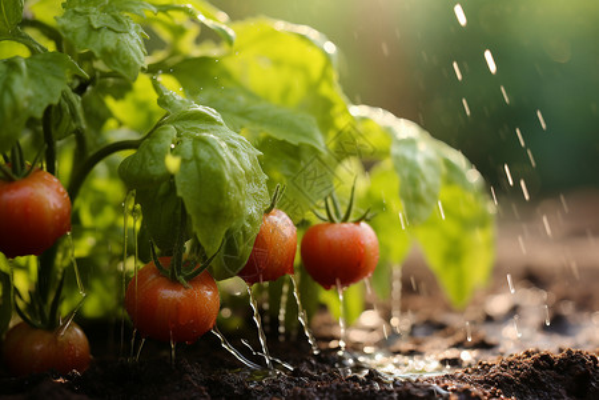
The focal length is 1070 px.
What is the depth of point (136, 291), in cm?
61.2
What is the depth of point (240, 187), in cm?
56.1
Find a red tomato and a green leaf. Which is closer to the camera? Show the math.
Red tomato: pixel (172, 304), depth ~ 60.4 cm
Green leaf: pixel (438, 206), depth ~ 87.0 cm
Depths: 60.4 < 87.0
Closer to the camera: red tomato
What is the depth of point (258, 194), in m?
0.582
